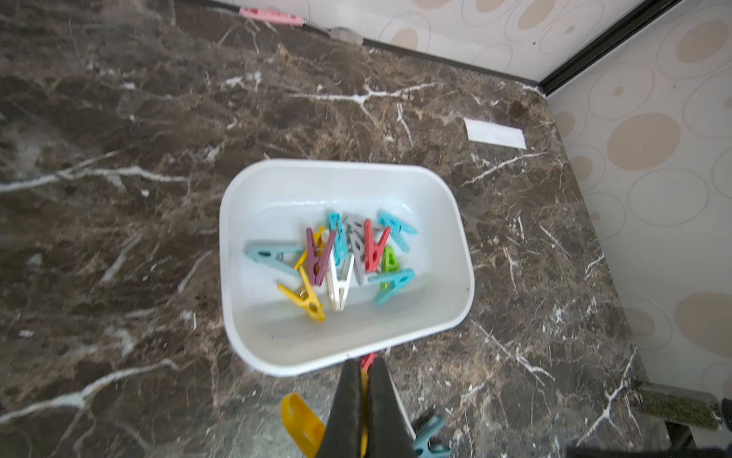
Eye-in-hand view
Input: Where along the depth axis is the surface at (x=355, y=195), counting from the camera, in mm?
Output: 307 millimetres
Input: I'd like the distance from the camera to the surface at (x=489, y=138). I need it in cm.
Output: 46.4 centimetres
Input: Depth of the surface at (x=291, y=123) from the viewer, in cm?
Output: 31.1 centimetres
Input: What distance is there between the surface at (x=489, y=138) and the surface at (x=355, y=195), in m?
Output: 0.308 metres
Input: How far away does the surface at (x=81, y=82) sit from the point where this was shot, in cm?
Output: 23.5 centimetres
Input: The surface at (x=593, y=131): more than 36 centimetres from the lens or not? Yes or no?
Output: yes
